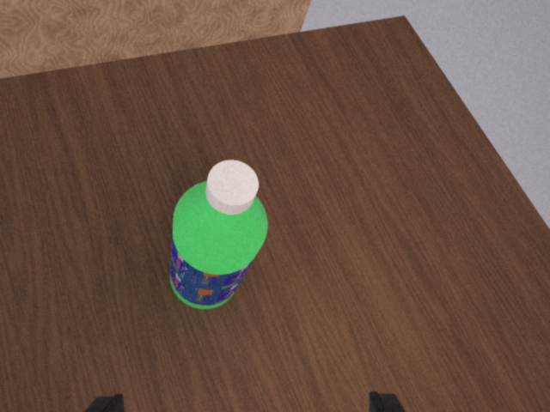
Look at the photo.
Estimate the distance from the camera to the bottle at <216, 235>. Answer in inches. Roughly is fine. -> About 11 inches
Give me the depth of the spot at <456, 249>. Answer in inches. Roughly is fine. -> About 20 inches
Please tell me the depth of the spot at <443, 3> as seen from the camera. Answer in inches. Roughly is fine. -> About 88 inches
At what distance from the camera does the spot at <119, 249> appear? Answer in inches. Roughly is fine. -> About 16 inches
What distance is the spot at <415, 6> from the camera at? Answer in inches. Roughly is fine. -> About 85 inches
